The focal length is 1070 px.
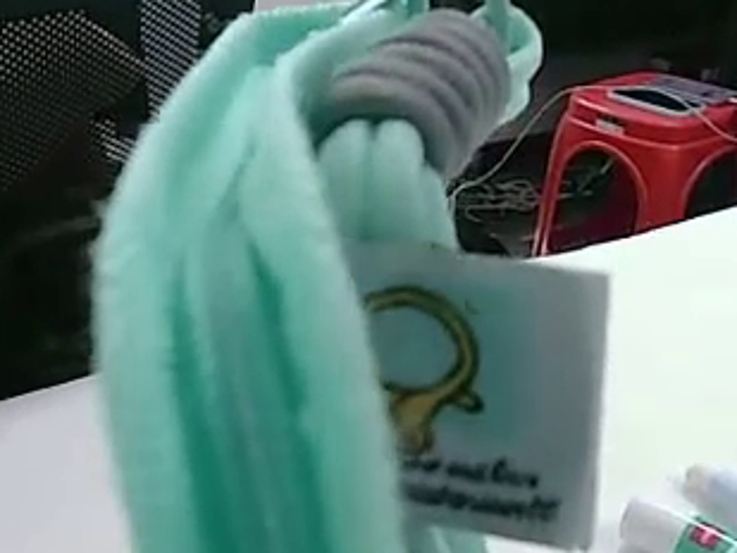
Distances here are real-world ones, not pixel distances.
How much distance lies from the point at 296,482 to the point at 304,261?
25 mm

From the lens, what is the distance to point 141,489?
0.392 ft

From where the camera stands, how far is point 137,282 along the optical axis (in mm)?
123

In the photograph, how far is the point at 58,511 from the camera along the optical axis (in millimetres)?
371

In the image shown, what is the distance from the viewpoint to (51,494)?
0.378m

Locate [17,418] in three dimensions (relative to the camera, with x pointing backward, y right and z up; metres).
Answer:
(-0.416, -0.137, -0.055)

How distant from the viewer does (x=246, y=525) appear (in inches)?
4.74

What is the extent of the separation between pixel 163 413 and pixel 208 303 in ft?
0.044

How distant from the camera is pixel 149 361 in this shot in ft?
0.396

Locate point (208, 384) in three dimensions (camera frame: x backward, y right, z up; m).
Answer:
(-0.121, -0.018, -0.012)

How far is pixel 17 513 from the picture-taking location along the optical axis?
369mm

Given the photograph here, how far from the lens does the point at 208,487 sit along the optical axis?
0.395ft

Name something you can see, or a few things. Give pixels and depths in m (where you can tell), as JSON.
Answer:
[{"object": "pouch", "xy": [258, 499], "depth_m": 0.120}, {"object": "smooth paper tag", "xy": [482, 389]}]
